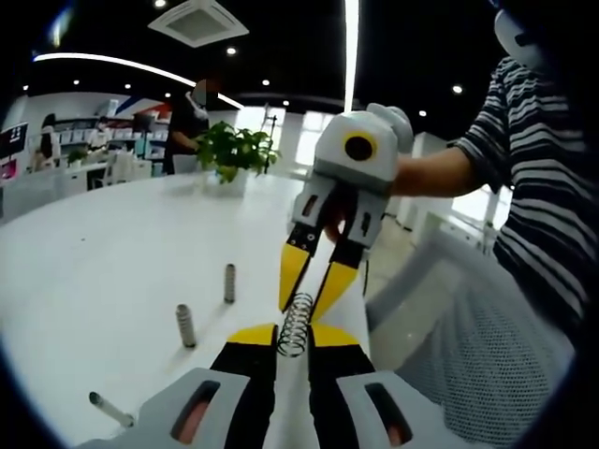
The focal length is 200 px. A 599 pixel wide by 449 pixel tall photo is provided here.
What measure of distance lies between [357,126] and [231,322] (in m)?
0.245

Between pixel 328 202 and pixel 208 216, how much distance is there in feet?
1.527

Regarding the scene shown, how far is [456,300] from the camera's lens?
176 millimetres

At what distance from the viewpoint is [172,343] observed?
6.21 inches

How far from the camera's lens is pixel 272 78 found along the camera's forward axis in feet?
11.035

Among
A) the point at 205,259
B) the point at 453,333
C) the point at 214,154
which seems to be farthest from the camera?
the point at 214,154

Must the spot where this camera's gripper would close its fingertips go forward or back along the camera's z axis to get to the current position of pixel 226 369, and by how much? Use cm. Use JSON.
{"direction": "back", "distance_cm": 5.7}

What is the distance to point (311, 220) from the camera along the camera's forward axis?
0.162m

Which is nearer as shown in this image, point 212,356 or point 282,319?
point 212,356

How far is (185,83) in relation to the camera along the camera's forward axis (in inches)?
124.68

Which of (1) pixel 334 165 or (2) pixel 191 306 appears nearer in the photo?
(1) pixel 334 165

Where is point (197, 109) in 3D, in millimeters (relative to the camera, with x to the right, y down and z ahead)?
(-728, -888, 1107)

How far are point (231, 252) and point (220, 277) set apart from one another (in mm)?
91

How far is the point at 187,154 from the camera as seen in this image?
3.949 feet

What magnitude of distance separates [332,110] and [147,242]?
5.086 metres

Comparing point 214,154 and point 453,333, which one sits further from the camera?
point 214,154

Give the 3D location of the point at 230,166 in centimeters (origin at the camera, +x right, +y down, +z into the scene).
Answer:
(-27.3, -26.7, 75.2)

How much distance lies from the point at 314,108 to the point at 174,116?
13.815 feet

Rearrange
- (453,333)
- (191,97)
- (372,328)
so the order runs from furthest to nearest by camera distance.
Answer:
(191,97)
(372,328)
(453,333)

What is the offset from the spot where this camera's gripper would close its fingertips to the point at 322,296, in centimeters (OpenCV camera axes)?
(1.4, -1.2, 2.0)

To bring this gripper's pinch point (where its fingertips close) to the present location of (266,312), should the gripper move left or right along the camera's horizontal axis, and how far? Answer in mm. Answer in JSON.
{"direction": "left", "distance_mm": 44}

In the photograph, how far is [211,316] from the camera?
0.704ft

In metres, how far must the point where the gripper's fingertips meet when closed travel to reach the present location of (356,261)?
0.064

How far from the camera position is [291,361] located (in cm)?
17.9

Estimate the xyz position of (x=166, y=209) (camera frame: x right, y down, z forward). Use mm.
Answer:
(-423, -74, 538)

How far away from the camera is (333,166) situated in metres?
0.171

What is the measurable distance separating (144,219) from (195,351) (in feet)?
1.466
